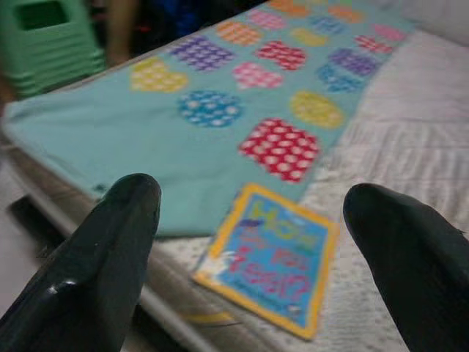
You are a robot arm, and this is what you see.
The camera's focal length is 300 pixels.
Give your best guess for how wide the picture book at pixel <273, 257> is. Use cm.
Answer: 16.9 cm.
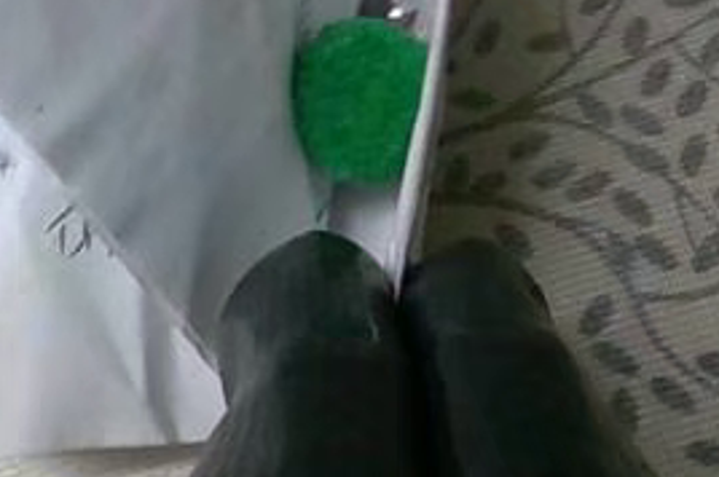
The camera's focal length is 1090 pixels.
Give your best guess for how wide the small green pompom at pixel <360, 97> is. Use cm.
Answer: 1.5 cm.
